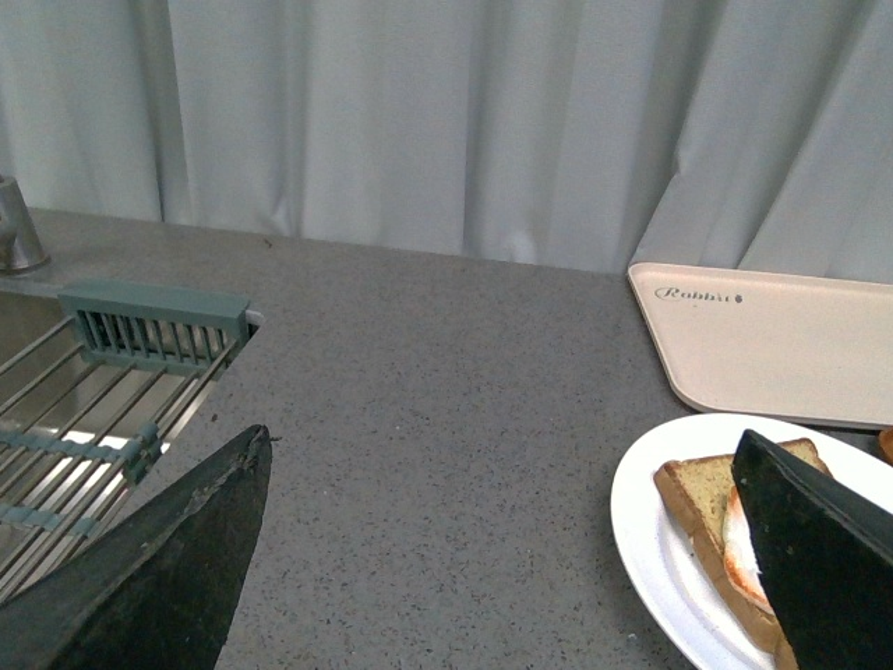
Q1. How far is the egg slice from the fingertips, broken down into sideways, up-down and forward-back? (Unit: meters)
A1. 0.156 meters to the right / 0.190 meters down / 0.130 meters forward

